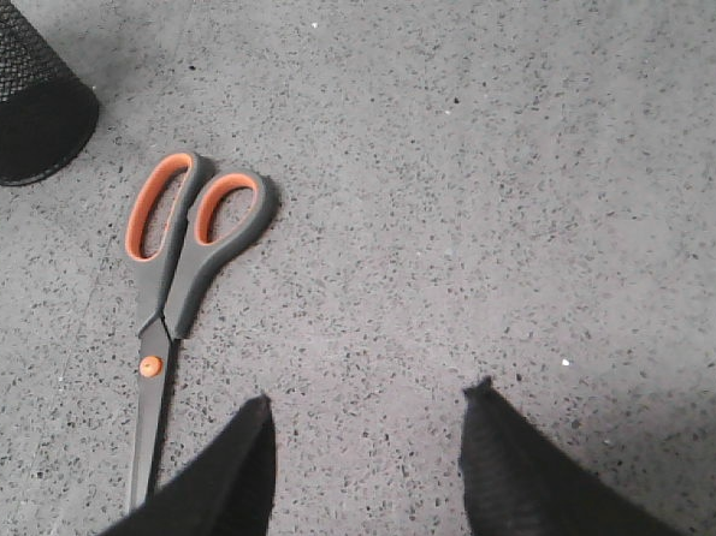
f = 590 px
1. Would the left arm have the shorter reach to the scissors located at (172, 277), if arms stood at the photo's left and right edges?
Yes
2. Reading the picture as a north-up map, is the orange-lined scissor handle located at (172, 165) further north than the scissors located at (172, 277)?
Yes
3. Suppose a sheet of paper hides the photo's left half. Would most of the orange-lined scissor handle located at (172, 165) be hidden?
Yes
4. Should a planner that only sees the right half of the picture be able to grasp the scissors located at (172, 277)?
No
